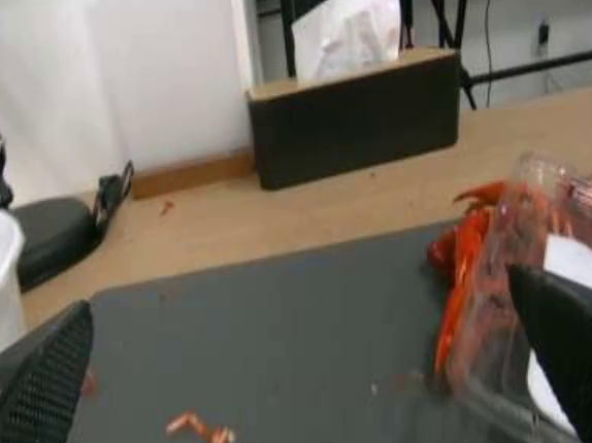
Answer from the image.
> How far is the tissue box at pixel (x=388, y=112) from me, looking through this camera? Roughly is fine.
54 cm
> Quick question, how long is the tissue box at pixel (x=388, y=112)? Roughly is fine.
23 cm
